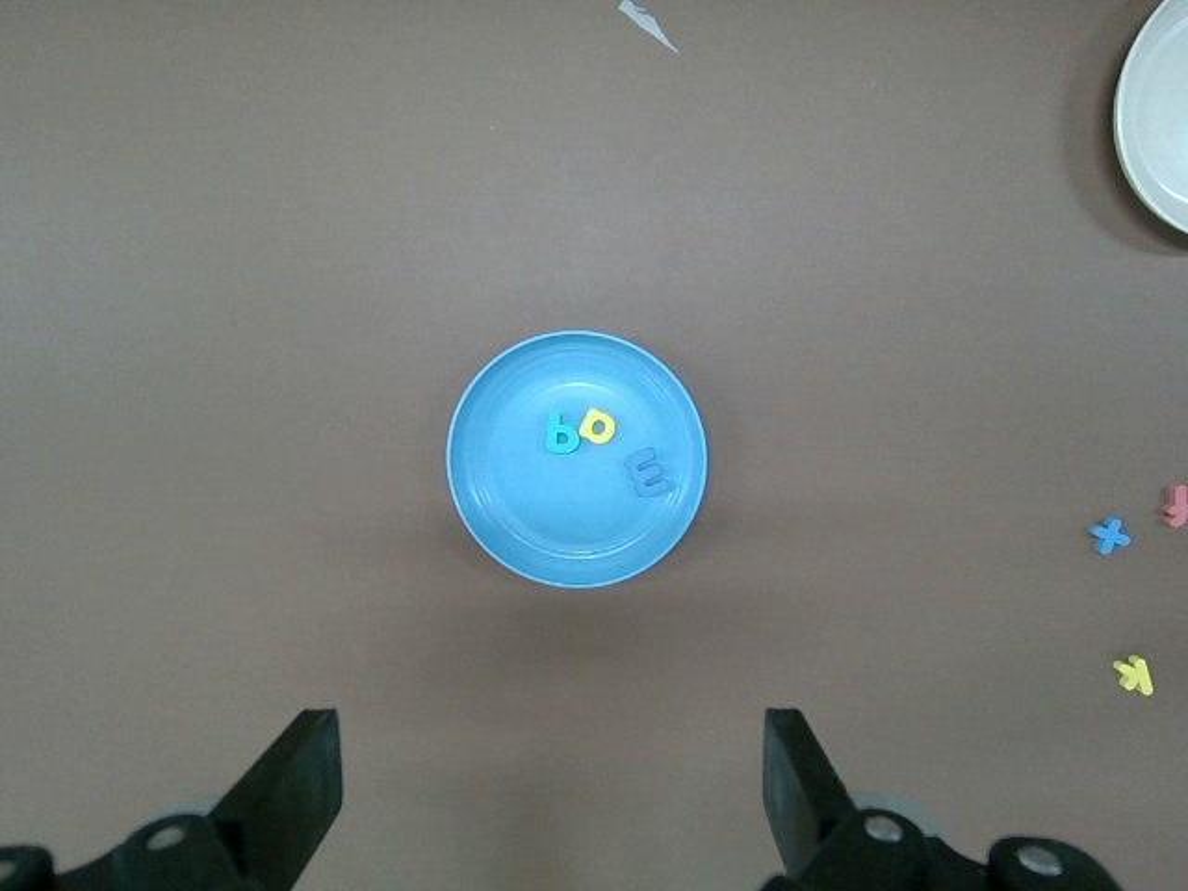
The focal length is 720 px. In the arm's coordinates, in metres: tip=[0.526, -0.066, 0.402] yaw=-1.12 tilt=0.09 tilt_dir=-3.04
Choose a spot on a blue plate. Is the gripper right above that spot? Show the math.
Blue plate: at (576, 496)
Spot straight below the gripper: (601, 447)
Offset right in the image ≈ -0.021 m
Offset up in the image ≈ -0.038 m
Image right, in the arm's axes = (cos(yaw), sin(yaw)) = (cos(-1.12), sin(-1.12)) = (0.436, -0.900)
Image up, in the arm's axes = (-sin(yaw), cos(yaw)) = (0.900, 0.436)
Move = offset right × image right + offset up × image up = -0.021 × (0.436, -0.900) + (-0.038) × (0.900, 0.436) = (-0.043, 0.002) m
Goal = tip + move = (0.526, -0.066) + (-0.043, 0.002) = (0.483, -0.064) m
Distance to move = √((-0.043)² + 0.002²) = 0.043 m
Lined up (within 0.02 m)? 0.043 ≥ 0.02, so no
